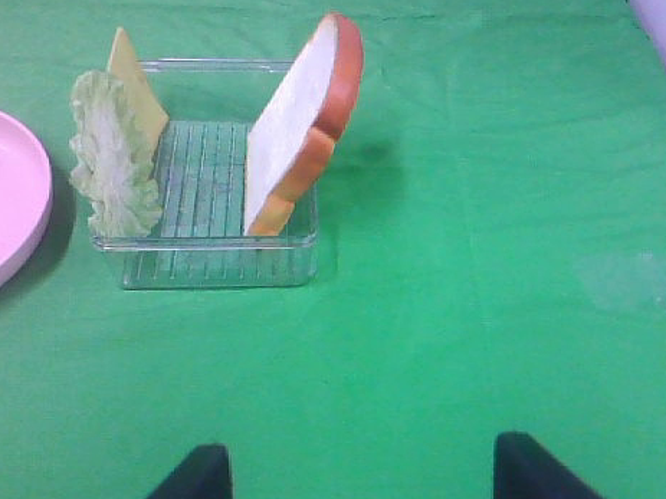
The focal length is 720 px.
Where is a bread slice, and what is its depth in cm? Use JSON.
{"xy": [301, 125], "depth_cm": 43.3}
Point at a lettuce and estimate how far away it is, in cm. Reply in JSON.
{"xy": [112, 173], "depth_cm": 44.1}
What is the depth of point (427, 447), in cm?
39.3
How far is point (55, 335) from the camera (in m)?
0.426
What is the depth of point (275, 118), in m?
0.490
